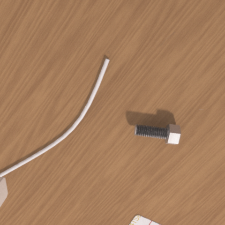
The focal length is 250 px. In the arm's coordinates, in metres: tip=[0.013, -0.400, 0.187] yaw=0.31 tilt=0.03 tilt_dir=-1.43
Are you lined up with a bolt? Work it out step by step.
Bolt: pixel (159, 132)
Spot straight below the gripper: (117, 105)
Gap right in the image ≈ 0.034 m
Gap up in the image ≈ -0.019 m
Image right, in the arm's axes = (cos(yaw), sin(yaw)) = (cos(0.31), sin(0.31)) = (0.952, 0.305)
Image up, in the arm's axes = (-sin(yaw), cos(yaw)) = (-0.305, 0.952)
Move = gap right · image right + gap up · image up = 0.034 · (0.952, 0.305) + (-0.019) · (-0.305, 0.952) = (0.038, -0.008) m
Goal = tip + move = (0.013, -0.400) + (0.038, -0.008) = (0.051, -0.408) m
Length of the move = √(0.038² + (-0.008)²) = 0.039 m
Lined up (within 0.02 m)? 0.039 ≥ 0.02, so no
